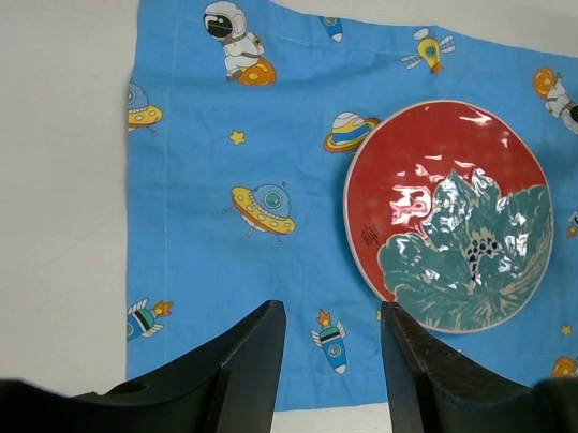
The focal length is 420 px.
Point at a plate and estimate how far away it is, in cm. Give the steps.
Position in the image: (448, 206)
Endpoints: (356, 154), (543, 275)
Size in pixels = √((543 − 356)² + (275 − 154)²) = 223 px
Physical size ≈ 21.5 cm
Distance from the camera = focal length × physical size / size in pixels = 420 × 21.5 / 223 = 40.5 cm
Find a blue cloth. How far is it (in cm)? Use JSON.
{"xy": [227, 138], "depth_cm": 34.5}
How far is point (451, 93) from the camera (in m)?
0.416
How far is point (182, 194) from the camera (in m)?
0.333
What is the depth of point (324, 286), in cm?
35.8
